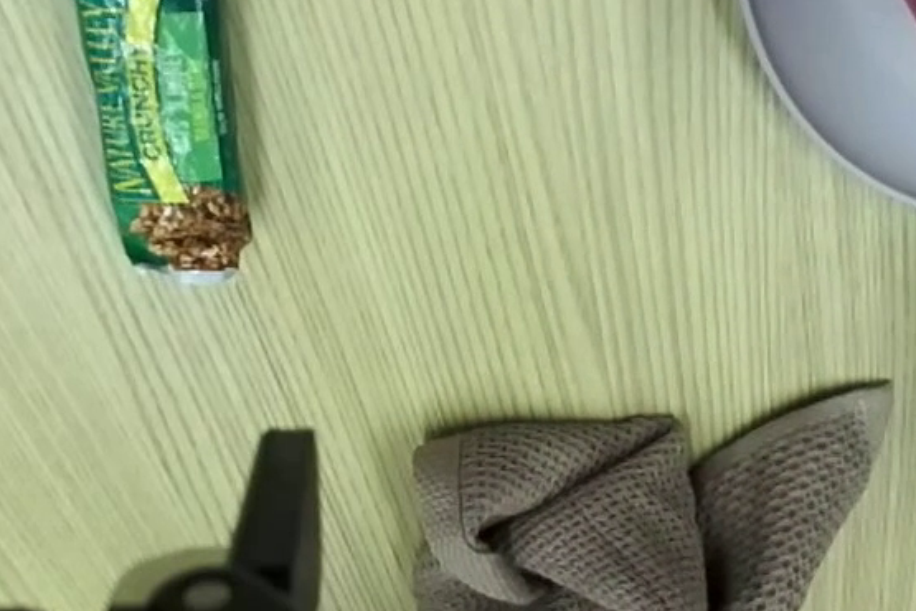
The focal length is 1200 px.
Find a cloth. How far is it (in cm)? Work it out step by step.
Pixel: (614, 573)
Opposite edges: (417, 597), (822, 556)
Apparent size = sqrt((822 - 417)^2 + (597 - 556)^2) = 407 px
Actual size ≈ 16.0 cm
Depth = focal length * actual size / apparent size = 1200 * 16.0 / 407 = 47.2 cm
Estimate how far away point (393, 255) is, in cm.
41.6
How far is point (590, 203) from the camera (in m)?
0.411
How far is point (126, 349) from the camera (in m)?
0.429
